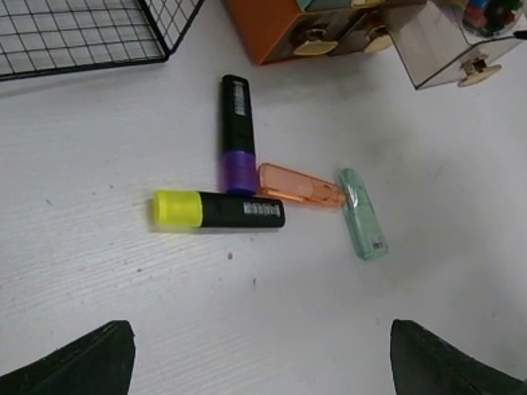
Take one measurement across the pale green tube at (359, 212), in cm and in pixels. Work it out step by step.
True size ≈ 8.5 cm
Opposite edges: (345, 169), (375, 259)
Apparent size = √((375 - 345)² + (259 - 169)²) = 95 px
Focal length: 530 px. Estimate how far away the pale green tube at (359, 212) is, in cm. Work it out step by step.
Distance from the camera = focal length × true size / apparent size = 530 × 8.5 / 95 = 47.4 cm
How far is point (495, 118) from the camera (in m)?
0.61
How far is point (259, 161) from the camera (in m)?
0.43
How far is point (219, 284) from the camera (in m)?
0.39
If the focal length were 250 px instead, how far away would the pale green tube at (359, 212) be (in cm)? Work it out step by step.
Distance from the camera = focal length × true size / apparent size = 250 × 8.5 / 95 = 22.4 cm
